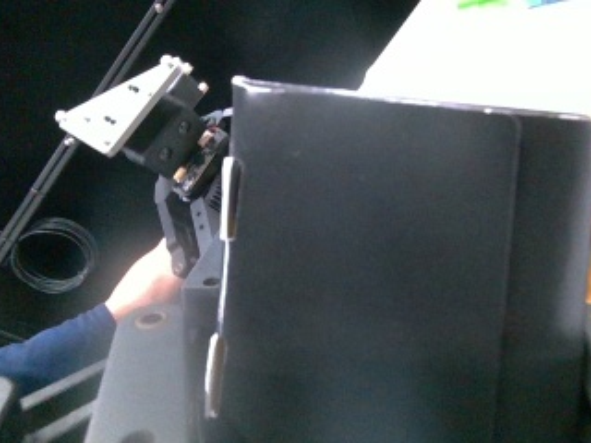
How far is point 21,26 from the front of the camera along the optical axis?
3.091ft

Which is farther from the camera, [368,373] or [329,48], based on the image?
[329,48]

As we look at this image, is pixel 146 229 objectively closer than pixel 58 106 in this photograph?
No

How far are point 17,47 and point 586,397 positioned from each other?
120.2cm

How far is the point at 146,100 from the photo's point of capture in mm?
211

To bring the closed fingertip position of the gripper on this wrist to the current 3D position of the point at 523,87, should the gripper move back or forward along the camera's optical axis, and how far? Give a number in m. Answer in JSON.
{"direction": "forward", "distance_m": 0.181}

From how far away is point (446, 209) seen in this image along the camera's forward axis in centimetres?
6.2

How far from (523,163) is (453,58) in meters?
0.397

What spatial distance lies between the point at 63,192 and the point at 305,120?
1.187 metres

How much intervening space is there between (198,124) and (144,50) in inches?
35.82

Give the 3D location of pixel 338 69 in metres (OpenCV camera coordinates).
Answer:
(0.123, -0.428, 1.120)

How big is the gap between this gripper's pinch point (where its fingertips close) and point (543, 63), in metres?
0.275

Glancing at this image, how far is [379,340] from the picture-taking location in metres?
0.064

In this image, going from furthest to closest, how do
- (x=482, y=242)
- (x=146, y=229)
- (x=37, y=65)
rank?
(x=146, y=229) → (x=37, y=65) → (x=482, y=242)

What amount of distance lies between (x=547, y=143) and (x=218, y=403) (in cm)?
6.7

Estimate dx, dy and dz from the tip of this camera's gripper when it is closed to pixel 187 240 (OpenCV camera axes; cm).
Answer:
(-8.1, 0.6, 14.0)

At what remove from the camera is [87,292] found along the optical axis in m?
1.154

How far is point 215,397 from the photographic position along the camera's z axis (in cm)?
6.5

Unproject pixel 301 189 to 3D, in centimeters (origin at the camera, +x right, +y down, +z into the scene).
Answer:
(0.1, -0.5, 6.4)

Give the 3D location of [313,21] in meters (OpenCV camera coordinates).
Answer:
(0.048, -0.530, 1.056)

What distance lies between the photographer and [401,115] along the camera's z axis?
61 mm

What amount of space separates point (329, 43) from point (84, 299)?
98.4 cm

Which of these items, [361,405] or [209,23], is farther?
[209,23]

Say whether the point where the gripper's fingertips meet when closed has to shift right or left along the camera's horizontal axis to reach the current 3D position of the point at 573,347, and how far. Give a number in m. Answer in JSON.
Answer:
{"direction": "right", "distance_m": 0.030}

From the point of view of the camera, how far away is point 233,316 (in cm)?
6.5

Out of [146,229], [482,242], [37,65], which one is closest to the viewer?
[482,242]

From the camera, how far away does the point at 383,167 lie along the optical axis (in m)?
0.062
